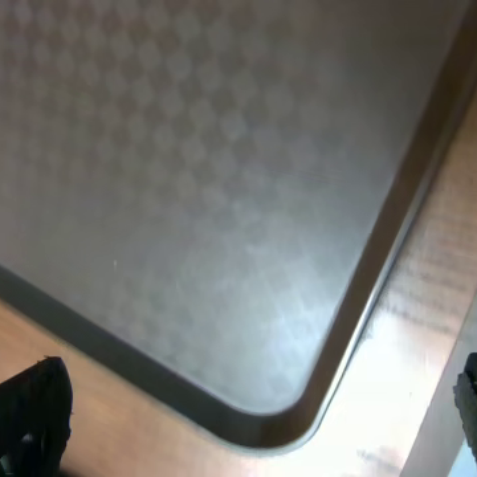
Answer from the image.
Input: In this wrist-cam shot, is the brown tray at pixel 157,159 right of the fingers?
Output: Nope.
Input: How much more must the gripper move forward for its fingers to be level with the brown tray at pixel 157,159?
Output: ~145 millimetres.
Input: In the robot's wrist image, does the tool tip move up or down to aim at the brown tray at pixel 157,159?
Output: Up.
